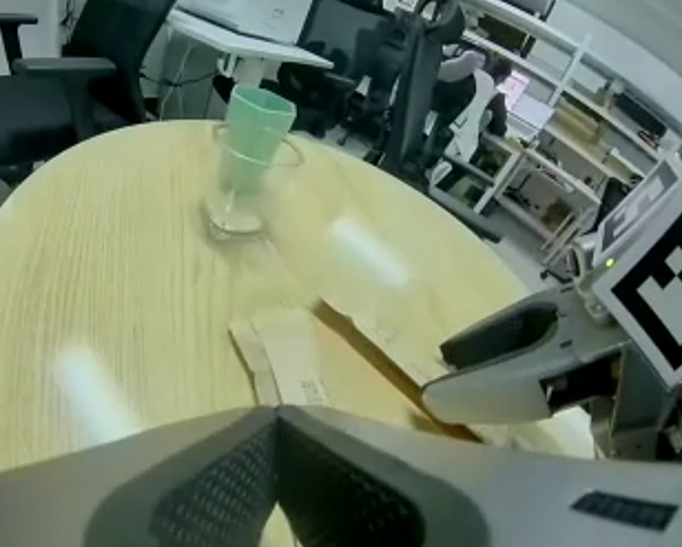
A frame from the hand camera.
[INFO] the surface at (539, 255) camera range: 16 feet.
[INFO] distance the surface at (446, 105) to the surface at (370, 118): 6 feet.
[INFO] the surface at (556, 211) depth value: 18 feet.
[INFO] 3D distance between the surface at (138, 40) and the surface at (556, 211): 21 feet.
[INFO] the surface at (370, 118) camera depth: 15 feet.
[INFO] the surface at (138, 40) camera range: 3 feet.
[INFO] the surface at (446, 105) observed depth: 10 feet.
